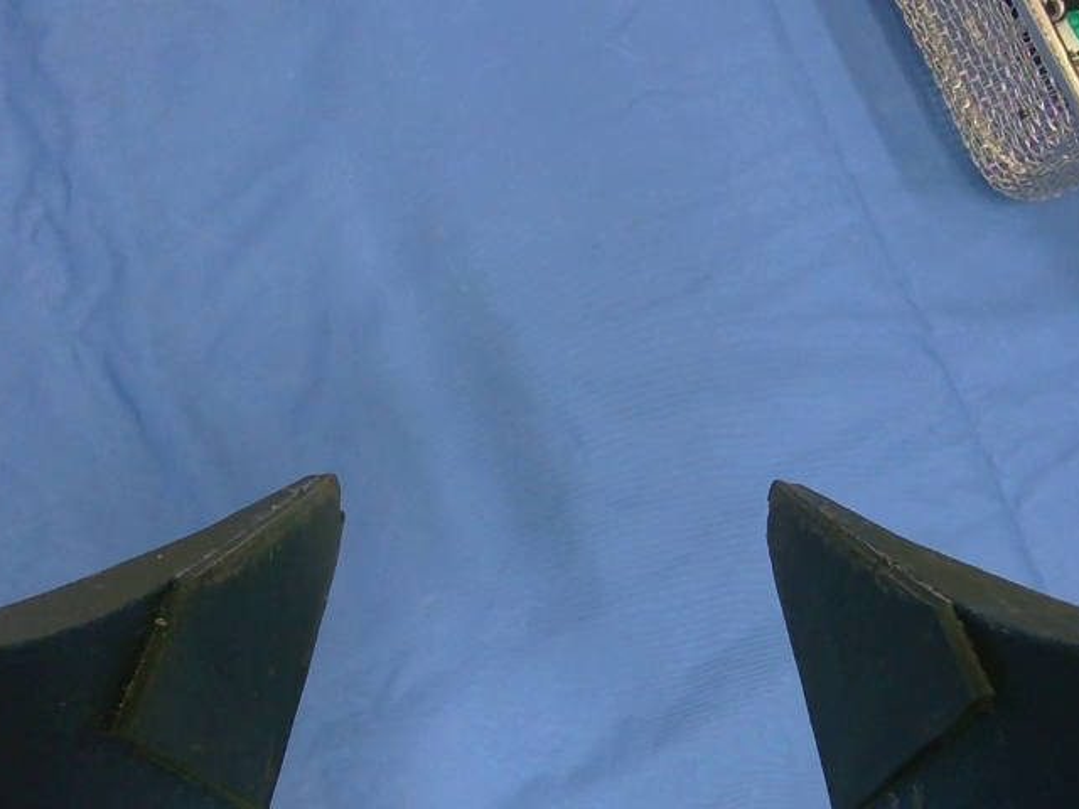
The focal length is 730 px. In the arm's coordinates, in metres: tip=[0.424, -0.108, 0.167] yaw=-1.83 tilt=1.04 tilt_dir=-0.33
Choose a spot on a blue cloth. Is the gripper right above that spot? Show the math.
Blue cloth: pixel (567, 265)
Going straight down, the gripper lands at: (513, 511)
Error right in the picture ≈ 0.020 m
Error up in the picture ≈ 0.101 m
Picture right, in the arm's axes = (cos(yaw), sin(yaw)) = (cos(-1.83), sin(-1.83)) = (-0.256, -0.967)
Picture up, in the arm's axes = (-sin(yaw), cos(yaw)) = (0.967, -0.256)
Move = error right × picture right + error up × picture up = 0.020 × (-0.256, -0.967) + 0.101 × (0.967, -0.256) = (0.093, -0.045) m
New position = tip + move = (0.424, -0.108) + (0.093, -0.045) = (0.517, -0.153) m
Length of the move = √(0.093² + (-0.045)²) = 0.103 m
Lined up (within 0.02 m)? 0.103 ≥ 0.02, so no
